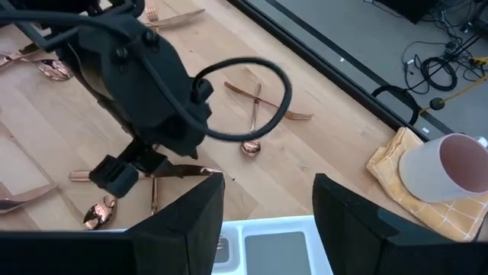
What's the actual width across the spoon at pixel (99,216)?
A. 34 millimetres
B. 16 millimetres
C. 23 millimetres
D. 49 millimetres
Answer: A.
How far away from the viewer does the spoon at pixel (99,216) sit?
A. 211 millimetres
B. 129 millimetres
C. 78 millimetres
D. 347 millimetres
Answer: D.
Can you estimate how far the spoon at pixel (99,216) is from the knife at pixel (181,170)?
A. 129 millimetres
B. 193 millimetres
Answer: A.
